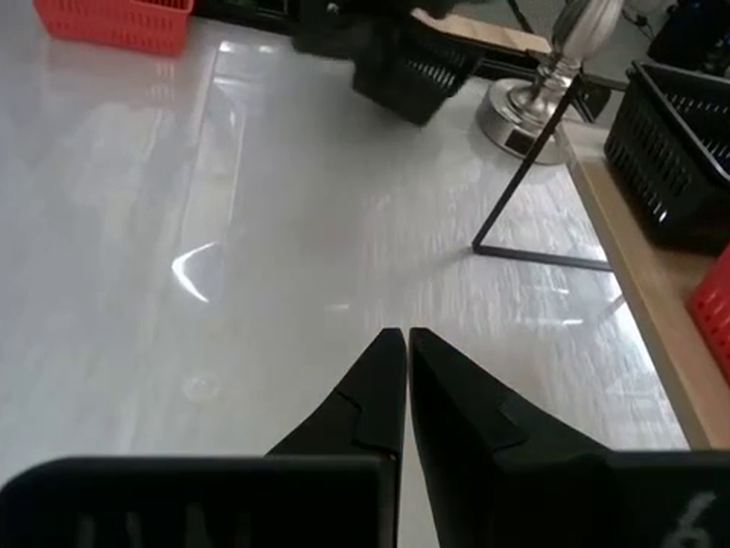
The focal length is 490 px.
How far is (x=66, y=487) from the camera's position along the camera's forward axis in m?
0.035

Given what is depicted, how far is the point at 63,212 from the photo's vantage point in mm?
375

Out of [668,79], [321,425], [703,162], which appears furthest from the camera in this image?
[668,79]

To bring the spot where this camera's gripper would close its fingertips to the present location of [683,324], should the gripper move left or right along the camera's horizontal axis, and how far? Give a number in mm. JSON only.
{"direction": "right", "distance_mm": 150}

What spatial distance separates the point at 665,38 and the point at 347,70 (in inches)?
133.02

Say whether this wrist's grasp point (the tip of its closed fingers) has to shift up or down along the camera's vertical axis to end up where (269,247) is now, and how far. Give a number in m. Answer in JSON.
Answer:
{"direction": "up", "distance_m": 0.040}

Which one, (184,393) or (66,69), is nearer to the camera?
(184,393)

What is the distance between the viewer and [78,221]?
374mm

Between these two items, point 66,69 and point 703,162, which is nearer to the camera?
point 703,162

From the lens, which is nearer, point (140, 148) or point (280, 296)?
point (280, 296)

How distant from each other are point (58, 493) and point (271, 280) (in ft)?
1.155

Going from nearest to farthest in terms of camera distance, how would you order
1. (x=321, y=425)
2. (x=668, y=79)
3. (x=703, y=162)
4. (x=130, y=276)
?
(x=321, y=425), (x=703, y=162), (x=668, y=79), (x=130, y=276)

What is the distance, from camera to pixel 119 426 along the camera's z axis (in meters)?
0.292

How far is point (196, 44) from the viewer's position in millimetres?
557

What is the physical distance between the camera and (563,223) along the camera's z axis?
519mm

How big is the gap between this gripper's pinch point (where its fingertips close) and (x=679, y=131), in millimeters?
236

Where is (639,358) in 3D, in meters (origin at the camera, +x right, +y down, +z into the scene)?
(0.239, 0.073, 0.427)

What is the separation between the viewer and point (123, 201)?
0.396 metres

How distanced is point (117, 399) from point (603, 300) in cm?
40.8

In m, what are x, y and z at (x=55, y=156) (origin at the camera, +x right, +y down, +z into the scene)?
(-0.255, -0.097, 0.407)

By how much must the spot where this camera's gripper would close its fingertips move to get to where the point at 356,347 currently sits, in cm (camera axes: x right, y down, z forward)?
(-1.8, 3.6, 25.6)

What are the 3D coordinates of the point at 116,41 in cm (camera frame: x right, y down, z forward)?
(-25.8, -24.1, 51.3)

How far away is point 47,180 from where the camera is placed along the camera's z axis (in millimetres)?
390

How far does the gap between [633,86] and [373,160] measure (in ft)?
0.856

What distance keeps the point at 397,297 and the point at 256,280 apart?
0.370 feet

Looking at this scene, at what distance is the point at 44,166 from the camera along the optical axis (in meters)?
0.398

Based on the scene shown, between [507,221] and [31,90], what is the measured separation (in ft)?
1.519
